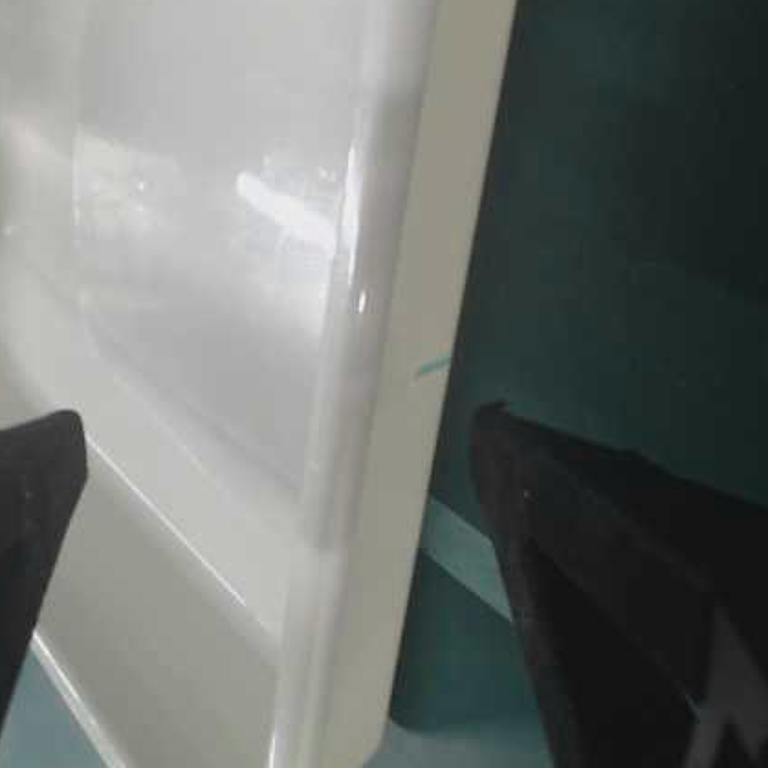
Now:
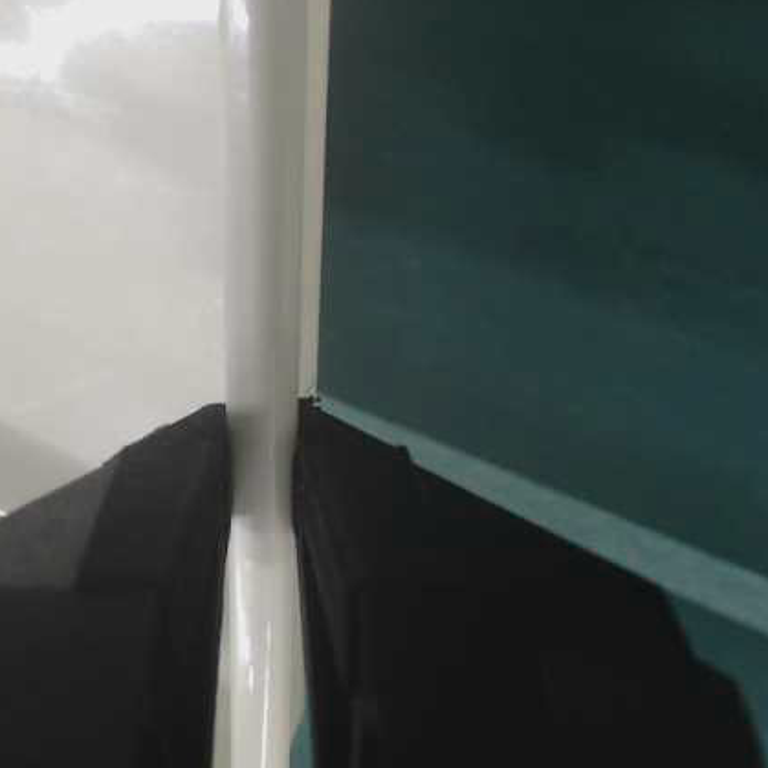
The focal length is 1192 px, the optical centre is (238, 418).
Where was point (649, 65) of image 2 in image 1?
[677, 20]
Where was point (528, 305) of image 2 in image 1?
[524, 328]
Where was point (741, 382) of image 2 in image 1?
[733, 454]
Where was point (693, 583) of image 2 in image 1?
hidden
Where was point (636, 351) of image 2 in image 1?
[625, 399]
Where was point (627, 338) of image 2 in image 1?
[618, 381]
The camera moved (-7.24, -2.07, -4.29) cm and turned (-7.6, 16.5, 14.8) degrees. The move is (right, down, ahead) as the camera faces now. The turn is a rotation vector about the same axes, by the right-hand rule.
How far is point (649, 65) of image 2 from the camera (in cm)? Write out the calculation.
Same point in image 1: (677, 20)
Lens distortion: small
With the camera's turn undone = (677, 20) rotated by (7.6, -16.5, -14.8) degrees = (198, -197)
Disparity in x = 198 − 649 = -451 px
Pixels from centre = 198 − 238 = -40 px
Depth = (focal length × move right − pixels from centre × move ahead) / disparity = (1192 × (-7.24) − (-40) × (-4.29)) / (-451) = (-8630.08 − 171.6) / (-451) = -8801.68 / (-451) = 19.5 cm
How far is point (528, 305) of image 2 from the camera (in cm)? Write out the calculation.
Same point in image 1: (524, 328)
Lens distortion: small
With the camera's turn undone = (524, 328) rotated by (7.6, -16.5, -14.8) degrees = (128, 145)
Disparity in x = 128 − 528 = -400 px
Pixels from centre = 128 − 238 = -110 px
Depth = (focal length × move right − pixels from centre × move ahead) / disparity = (1192 × (-7.24) − (-110) × (-4.29)) / (-400) = (-8630.08 − 471.9) / (-400) = -9101.98 / (-400) = 22.8 cm
